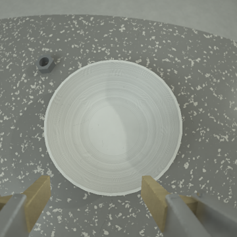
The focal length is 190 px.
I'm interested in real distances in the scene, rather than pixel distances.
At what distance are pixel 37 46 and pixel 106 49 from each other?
4.67 inches

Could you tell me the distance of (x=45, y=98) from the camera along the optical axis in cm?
24.9

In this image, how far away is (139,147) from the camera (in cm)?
22.5

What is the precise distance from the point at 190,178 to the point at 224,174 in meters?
0.05

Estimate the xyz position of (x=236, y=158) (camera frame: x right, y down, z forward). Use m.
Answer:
(0.167, 0.056, 0.222)

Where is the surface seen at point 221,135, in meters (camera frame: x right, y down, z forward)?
(0.144, 0.023, 0.231)

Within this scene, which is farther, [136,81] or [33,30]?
[33,30]

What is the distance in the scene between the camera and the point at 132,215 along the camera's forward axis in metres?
0.21

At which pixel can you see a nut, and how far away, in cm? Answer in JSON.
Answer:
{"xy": [43, 61], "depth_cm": 25.9}

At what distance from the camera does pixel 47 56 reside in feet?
0.82

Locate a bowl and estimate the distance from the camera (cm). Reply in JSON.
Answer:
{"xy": [112, 127], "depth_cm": 23.3}

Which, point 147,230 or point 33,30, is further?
point 33,30

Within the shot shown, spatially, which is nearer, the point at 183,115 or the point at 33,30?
the point at 183,115

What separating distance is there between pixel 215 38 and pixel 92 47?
210mm

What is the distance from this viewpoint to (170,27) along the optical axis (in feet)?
0.90

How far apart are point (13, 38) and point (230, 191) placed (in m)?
0.43

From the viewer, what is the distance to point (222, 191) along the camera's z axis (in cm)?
21.2

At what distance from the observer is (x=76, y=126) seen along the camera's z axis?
229 mm

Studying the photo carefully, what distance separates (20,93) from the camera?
0.25 meters
